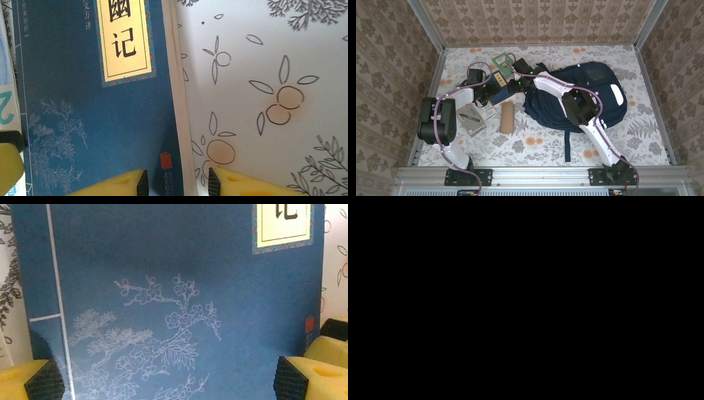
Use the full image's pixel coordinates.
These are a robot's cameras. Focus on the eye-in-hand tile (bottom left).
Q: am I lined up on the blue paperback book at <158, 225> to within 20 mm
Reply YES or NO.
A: NO
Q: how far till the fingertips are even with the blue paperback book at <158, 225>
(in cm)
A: approximately 2.9 cm
